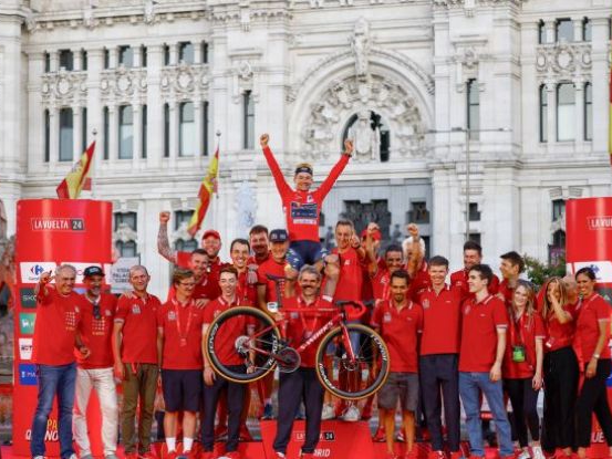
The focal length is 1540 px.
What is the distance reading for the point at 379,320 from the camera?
18.8m

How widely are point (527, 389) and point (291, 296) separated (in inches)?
122

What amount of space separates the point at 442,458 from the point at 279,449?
6.50 feet

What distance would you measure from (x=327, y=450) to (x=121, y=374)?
8.74ft

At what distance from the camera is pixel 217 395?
1851 cm

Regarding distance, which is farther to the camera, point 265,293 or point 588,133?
point 588,133

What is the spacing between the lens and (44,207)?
20.0 m

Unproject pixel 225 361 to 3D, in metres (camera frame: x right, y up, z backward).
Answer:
(-0.95, -1.56, -18.20)

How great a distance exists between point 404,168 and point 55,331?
42.5 m

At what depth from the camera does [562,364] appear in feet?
62.1

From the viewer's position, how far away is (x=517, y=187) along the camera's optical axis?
58.7m

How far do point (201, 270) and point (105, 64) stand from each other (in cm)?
4825

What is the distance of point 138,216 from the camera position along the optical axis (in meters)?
64.5

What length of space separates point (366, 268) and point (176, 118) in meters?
45.3

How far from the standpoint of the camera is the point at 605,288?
65.2 ft

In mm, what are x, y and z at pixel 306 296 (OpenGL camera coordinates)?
(0, -806, -18391)

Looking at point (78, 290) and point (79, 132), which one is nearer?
point (78, 290)

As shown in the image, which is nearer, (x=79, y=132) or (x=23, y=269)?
(x=23, y=269)

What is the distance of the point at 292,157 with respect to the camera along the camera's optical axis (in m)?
61.7

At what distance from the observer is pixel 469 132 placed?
191ft

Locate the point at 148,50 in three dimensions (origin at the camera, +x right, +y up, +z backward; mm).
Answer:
(-6618, 7550, -64836)
